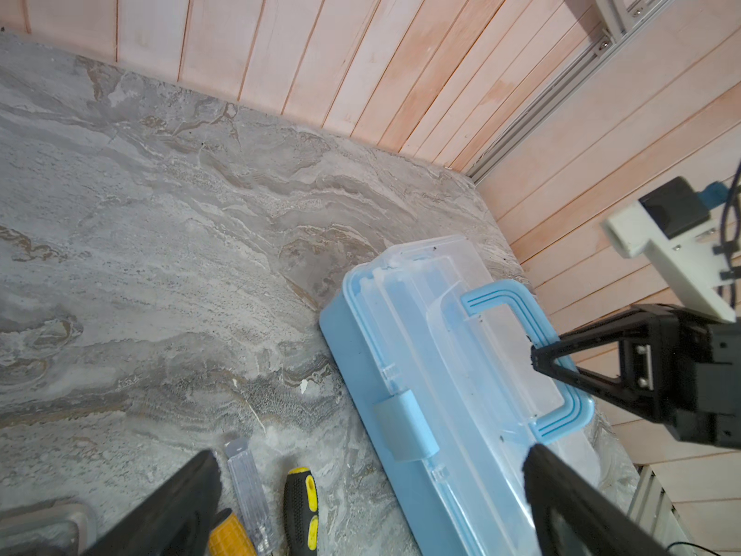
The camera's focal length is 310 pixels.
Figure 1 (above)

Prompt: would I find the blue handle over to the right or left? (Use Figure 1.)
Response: Right.

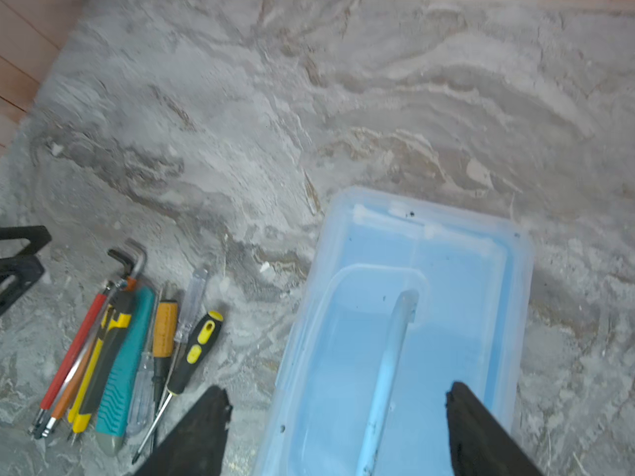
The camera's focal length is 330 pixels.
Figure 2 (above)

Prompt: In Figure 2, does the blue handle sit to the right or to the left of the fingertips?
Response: Left.

